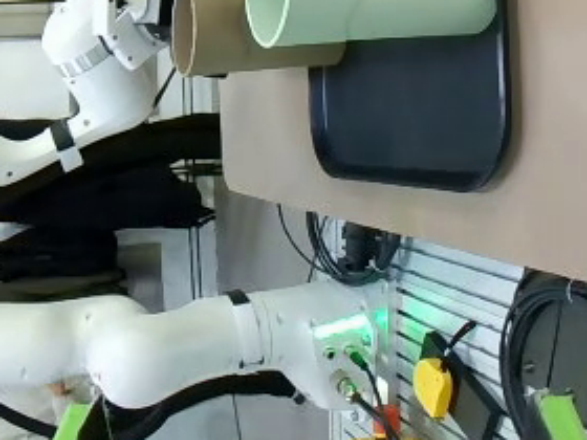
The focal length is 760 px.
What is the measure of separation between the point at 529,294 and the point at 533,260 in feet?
0.70

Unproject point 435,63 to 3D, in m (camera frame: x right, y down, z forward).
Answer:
(0.111, -0.122, 0.580)

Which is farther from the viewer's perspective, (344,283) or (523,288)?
(344,283)

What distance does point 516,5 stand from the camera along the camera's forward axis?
1.558ft

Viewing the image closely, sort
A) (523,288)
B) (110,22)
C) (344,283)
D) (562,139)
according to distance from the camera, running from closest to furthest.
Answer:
(562,139) < (523,288) < (110,22) < (344,283)

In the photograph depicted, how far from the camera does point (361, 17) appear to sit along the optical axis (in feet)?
1.52

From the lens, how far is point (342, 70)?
739mm

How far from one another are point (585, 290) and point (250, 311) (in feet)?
1.67

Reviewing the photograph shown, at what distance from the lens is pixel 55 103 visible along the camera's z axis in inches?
156.44

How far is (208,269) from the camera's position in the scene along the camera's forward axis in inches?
174.56

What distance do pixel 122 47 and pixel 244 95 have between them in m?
0.25

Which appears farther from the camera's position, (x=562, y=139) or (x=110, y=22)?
(x=110, y=22)

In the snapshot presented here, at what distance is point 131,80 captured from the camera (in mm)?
919

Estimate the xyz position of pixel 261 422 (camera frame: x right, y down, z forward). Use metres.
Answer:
(-0.182, 1.129, 4.135)

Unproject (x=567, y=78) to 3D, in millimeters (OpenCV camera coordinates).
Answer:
(168, -86, 439)

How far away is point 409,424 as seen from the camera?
3.104 ft

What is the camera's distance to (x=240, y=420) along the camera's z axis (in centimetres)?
459.6

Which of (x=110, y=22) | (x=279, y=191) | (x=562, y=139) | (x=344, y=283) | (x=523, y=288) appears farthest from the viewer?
(x=344, y=283)

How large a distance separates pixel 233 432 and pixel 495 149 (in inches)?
174.89

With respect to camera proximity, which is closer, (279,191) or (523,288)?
(523,288)

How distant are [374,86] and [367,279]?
1.245 feet

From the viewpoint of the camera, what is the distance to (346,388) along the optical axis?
0.99 m

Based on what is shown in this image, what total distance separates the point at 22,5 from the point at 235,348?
11.270ft
